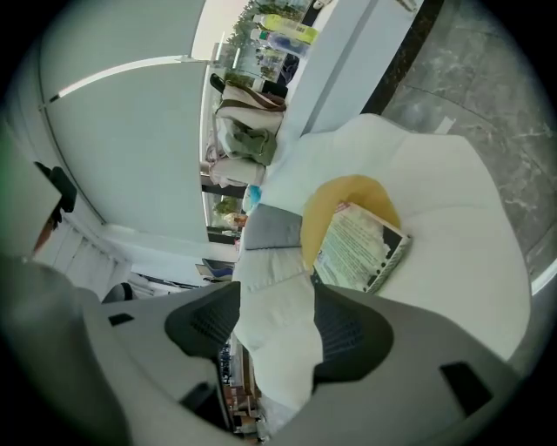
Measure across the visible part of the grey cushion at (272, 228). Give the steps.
Physical span: about 19.5 cm
Edge pixels: (272, 206), (272, 248)
Span in the image = 248 - 206 = 42 px
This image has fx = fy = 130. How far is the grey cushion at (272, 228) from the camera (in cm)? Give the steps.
Depth = focal length * physical span / span in the image = 130 * 19.5 / 42 = 60.4 cm
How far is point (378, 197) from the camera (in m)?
0.222
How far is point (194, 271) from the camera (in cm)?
192.4
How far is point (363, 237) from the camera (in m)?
0.205
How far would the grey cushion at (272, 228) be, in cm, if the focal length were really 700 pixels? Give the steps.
Depth = focal length * physical span / span in the image = 700 * 19.5 / 42 = 325.0 cm
